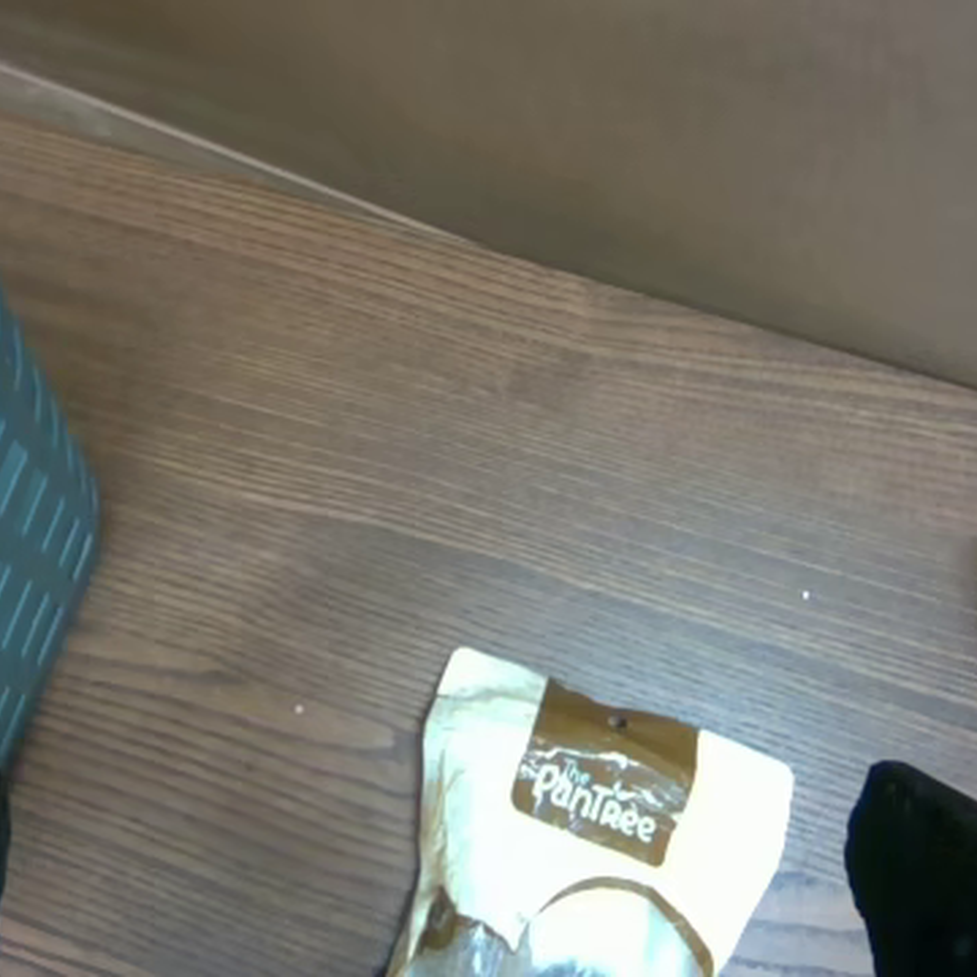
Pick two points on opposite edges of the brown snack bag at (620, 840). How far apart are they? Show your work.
True size ≈ 14.8 cm
Edges: (424, 811), (778, 864)
Size in the image = √((778 - 424)² + (864 - 811)²) = 358 px
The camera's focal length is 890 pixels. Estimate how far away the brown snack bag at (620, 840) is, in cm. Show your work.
Depth = focal length × true size / size in the image = 890 × 14.8 / 358 = 36.8 cm
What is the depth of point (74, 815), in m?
0.38
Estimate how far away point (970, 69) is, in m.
0.32
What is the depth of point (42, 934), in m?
0.36
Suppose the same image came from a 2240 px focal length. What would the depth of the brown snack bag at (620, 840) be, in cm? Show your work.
Depth = focal length × true size / size in the image = 2240 × 14.8 / 358 = 92.6 cm
